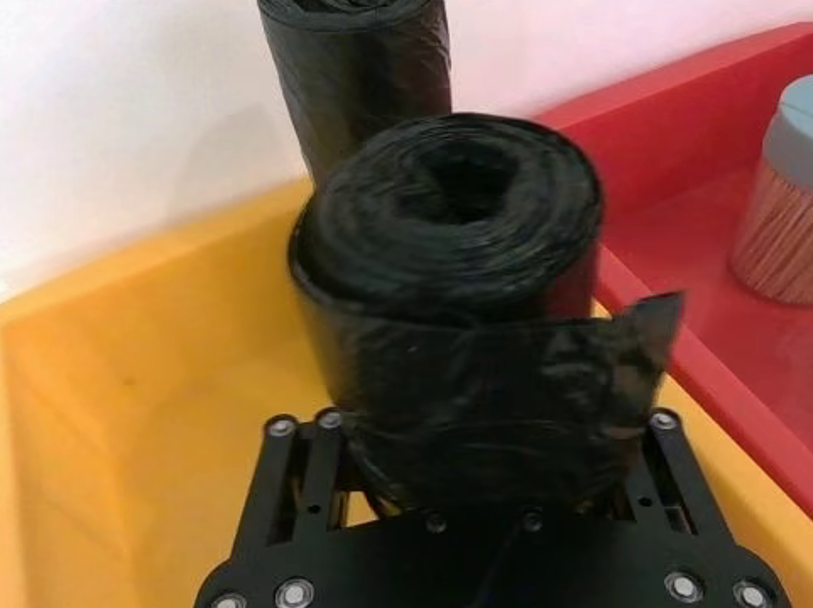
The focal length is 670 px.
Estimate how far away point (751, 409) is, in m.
0.179
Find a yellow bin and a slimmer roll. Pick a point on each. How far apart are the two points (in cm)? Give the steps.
Yellow bin: at (92, 407), depth ≈ 25.5 cm
Slimmer roll: at (357, 26), depth ≈ 14.0 cm
Gap across the image ≈ 15.4 cm
Depth gap = 25.5 − 14.0 = 11.5 cm
Distance = √(gap across the image² + depth gap²) = √(15.4² + 11.5²) = 19.2 cm
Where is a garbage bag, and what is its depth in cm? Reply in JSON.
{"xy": [450, 271], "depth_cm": 9.0}
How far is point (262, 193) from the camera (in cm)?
25.7
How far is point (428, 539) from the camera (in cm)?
11.1
